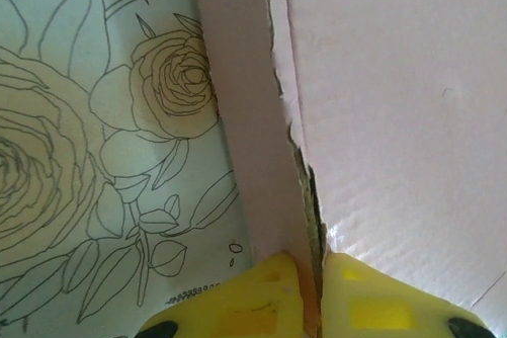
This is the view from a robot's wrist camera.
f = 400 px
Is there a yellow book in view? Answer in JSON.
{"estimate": false}

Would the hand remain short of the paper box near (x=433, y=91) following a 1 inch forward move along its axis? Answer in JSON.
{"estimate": true}

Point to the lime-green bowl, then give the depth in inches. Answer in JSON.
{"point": null, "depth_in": null}

